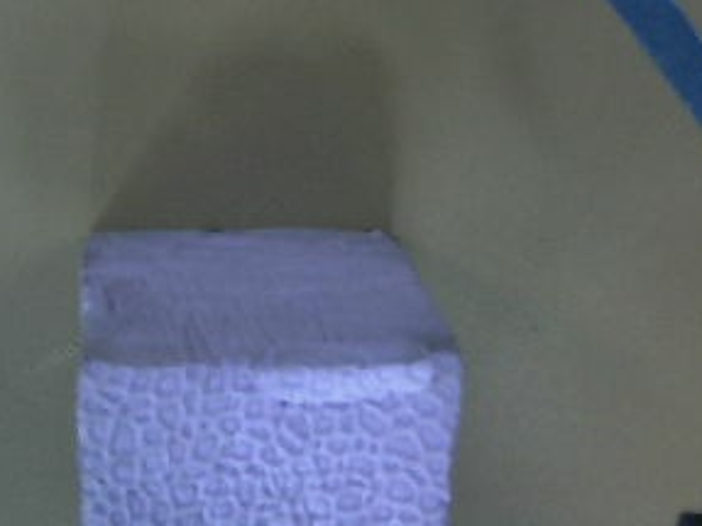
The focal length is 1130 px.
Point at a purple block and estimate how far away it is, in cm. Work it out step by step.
Location: (270, 377)
Edge pixels: (84, 477), (449, 471)
Size in the image = sqrt((449 - 84)**2 + (477 - 471)**2) = 365 px
Actual size ~ 5.0 cm
Depth = focal length * actual size / size in the image = 1130 * 5.0 / 365 = 15.5 cm
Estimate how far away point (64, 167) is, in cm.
21.3
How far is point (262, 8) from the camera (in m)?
0.209
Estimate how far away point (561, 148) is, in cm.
21.7
